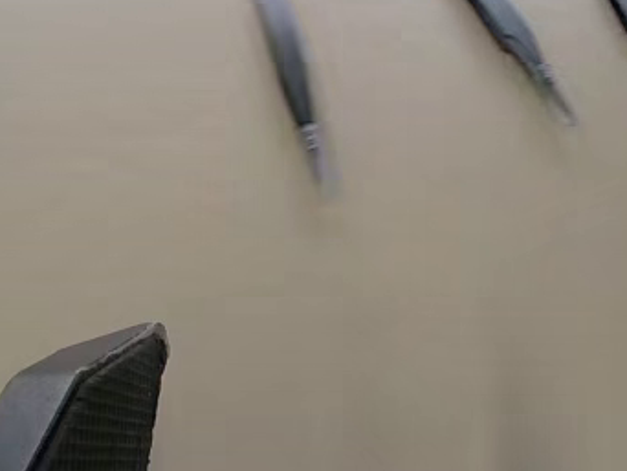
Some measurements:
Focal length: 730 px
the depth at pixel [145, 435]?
9 cm

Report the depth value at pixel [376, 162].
20 cm

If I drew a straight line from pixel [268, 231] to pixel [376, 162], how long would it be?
4 cm

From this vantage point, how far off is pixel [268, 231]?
19 cm

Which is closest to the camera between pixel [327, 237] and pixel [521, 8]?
pixel [327, 237]

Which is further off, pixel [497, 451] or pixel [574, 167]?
pixel [574, 167]

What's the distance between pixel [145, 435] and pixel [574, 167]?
15 cm

